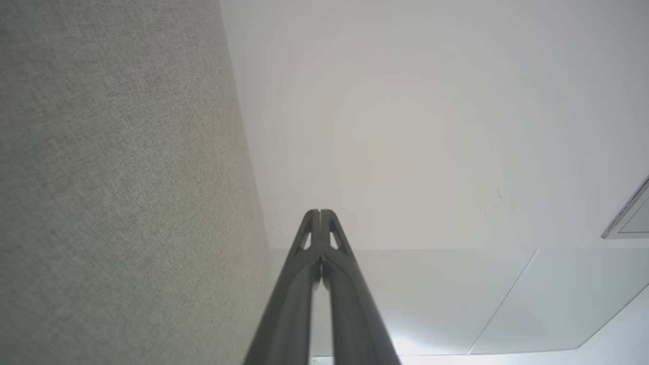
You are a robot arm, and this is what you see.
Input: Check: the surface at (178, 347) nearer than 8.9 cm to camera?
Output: no
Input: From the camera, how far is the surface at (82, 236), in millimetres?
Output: 130 mm
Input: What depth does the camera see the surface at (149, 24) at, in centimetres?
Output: 18.1 cm
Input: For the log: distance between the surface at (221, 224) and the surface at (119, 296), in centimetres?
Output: 14.0 cm
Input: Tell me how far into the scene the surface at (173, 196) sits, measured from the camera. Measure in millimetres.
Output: 203 mm
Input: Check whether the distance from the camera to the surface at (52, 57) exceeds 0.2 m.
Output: no
